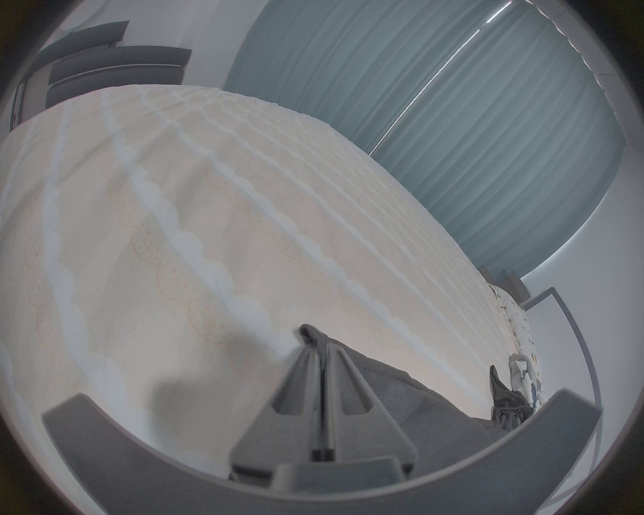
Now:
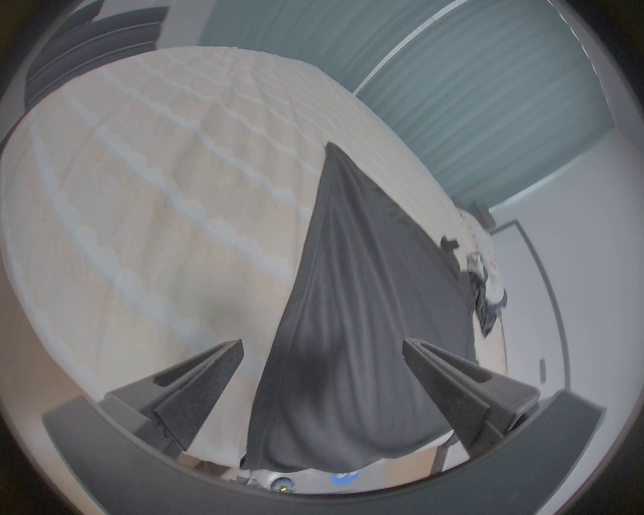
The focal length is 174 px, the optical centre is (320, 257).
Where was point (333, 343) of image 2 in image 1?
out of view
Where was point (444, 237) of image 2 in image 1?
[492, 371]
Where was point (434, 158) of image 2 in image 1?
[459, 225]
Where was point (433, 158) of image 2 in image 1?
[459, 224]
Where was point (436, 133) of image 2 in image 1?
[462, 196]
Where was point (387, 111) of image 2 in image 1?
[407, 173]
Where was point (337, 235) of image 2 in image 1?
out of view
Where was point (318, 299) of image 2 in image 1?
out of view
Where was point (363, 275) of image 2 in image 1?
out of view
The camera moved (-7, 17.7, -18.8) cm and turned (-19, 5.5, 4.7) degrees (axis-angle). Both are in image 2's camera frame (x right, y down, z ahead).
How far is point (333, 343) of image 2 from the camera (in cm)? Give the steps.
Same point in image 1: out of view, so can't triangulate
Depth by eye ≈ 14.1 cm
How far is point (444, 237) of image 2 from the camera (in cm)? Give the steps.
Same point in image 1: (492, 371)
Lens distortion: too large to triangulate
Depth by eye ≈ 49.2 cm
